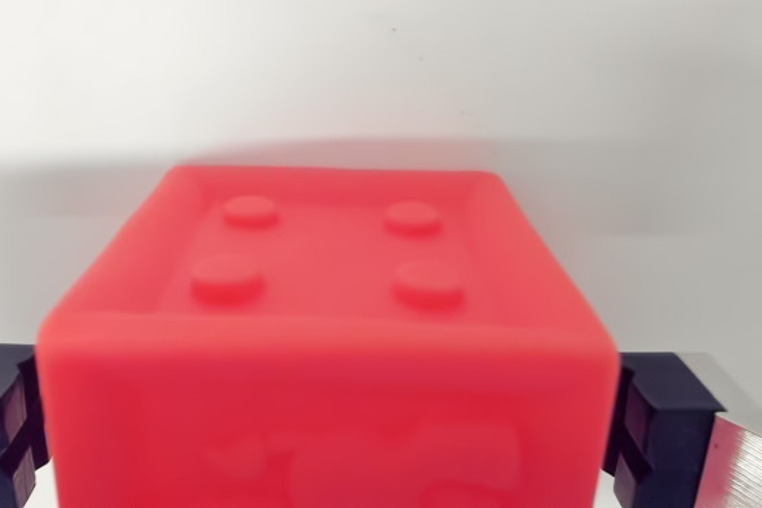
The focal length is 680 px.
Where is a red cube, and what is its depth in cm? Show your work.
Pixel: (292, 338)
Opposite edges: (39, 337), (608, 337)
Apparent span = 608 − 39 = 569 px
Real span ≈ 5.6 cm
Depth = focal length × real span / apparent span = 680 × 5.6 / 569 = 6.7 cm
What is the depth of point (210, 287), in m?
0.074
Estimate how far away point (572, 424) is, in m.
0.069
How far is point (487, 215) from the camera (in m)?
0.097
